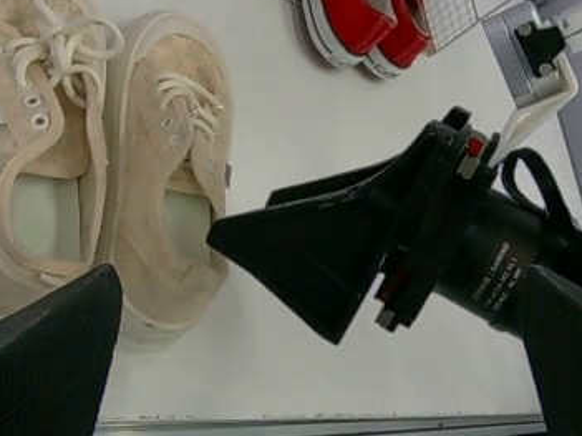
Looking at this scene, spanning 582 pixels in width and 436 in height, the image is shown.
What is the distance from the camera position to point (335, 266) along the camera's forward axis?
0.278m

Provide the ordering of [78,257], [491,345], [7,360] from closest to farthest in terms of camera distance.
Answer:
[7,360], [78,257], [491,345]

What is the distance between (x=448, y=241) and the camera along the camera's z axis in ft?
0.889

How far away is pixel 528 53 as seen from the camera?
0.258 m

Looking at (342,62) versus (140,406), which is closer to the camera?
(140,406)

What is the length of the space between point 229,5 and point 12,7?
0.241 meters

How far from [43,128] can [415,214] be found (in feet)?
0.682

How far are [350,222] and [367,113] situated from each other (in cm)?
41.6

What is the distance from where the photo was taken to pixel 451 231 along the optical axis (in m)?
0.270

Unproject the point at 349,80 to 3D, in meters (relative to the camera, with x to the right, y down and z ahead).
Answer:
(0.061, -0.143, 0.671)

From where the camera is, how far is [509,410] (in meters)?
0.647

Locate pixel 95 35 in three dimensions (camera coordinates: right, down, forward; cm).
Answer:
(-11.7, -11.0, 39.7)

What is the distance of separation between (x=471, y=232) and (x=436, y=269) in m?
0.022

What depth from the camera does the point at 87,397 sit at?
0.132m

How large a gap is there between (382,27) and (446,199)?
37.0cm

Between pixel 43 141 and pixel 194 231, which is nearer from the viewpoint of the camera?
pixel 43 141

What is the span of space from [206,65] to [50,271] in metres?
0.219

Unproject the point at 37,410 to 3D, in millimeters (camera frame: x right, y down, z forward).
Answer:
(-41, 31, 109)

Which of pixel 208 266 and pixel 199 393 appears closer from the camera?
pixel 208 266

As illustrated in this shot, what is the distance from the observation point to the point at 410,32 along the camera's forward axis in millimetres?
630

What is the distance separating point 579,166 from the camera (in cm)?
103.6

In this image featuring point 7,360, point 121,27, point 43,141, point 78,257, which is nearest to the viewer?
point 7,360

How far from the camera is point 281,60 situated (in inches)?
24.15
